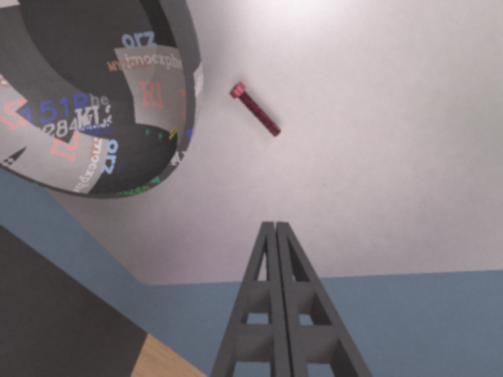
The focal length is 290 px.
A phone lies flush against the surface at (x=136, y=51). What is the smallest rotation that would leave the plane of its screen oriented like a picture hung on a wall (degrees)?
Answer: 90
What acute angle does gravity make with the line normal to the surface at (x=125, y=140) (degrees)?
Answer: 46
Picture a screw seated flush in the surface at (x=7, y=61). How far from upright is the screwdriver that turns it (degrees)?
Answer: 40
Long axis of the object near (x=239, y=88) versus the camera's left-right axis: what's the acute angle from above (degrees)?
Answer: 47
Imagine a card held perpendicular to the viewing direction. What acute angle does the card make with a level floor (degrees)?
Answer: 42
